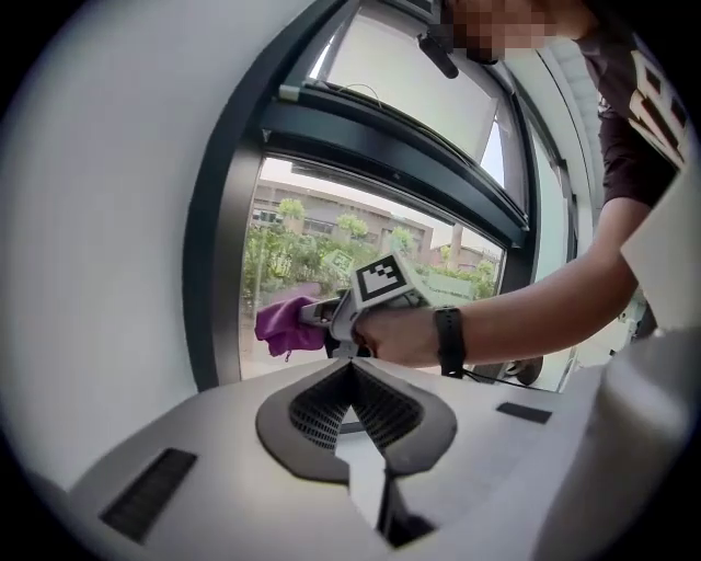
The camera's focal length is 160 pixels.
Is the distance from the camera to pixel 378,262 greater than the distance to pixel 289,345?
no

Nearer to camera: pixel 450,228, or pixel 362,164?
pixel 362,164

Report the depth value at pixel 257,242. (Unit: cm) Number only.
31.4

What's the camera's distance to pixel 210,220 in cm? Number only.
15.9

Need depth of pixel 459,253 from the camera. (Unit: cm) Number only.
47.4

